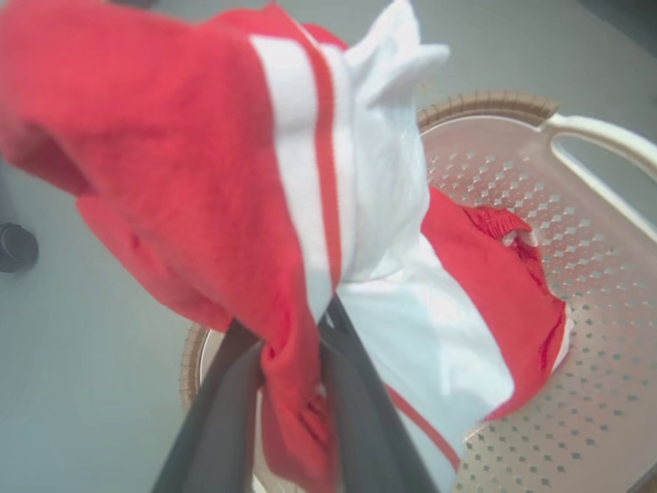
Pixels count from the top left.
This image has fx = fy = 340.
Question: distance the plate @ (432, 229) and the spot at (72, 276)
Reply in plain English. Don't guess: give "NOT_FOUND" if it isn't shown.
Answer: NOT_FOUND

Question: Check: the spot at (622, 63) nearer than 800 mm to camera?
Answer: yes

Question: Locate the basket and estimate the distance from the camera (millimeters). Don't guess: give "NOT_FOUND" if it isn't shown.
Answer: (634, 151), 150 mm

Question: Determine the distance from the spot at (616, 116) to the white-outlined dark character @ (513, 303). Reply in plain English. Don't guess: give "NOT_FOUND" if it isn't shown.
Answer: NOT_FOUND

